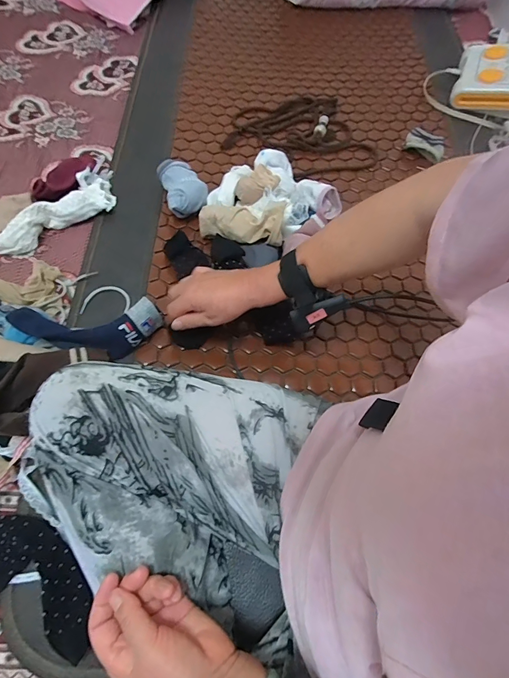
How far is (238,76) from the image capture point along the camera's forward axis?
84.1 cm

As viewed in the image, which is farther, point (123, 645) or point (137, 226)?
point (137, 226)

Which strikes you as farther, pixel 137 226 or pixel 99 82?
pixel 99 82

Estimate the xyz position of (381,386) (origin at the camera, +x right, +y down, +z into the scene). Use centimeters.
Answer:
(18.6, 7.0, 53.4)

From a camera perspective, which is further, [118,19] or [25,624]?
[118,19]

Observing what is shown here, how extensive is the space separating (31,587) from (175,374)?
0.28m

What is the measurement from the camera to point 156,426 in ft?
1.19

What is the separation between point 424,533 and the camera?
166mm

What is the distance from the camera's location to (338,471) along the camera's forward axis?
316 millimetres

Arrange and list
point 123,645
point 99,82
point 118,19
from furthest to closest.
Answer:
1. point 118,19
2. point 99,82
3. point 123,645

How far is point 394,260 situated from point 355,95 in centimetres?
66.5

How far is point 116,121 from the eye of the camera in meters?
0.77

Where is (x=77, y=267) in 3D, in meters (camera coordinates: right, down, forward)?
(-0.300, -0.121, 0.604)

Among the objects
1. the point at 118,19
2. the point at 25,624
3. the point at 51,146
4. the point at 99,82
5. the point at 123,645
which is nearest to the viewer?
the point at 123,645

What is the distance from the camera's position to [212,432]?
373 mm

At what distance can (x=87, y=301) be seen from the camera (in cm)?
54.9

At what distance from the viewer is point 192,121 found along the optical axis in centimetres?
76.1

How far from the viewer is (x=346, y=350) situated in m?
0.56

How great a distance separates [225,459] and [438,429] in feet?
0.79

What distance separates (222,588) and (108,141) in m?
0.82

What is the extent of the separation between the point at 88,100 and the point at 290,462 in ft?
2.93

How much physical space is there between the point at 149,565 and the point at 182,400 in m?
0.16

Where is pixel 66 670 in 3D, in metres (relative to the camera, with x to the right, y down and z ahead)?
(-0.200, 0.354, 0.375)
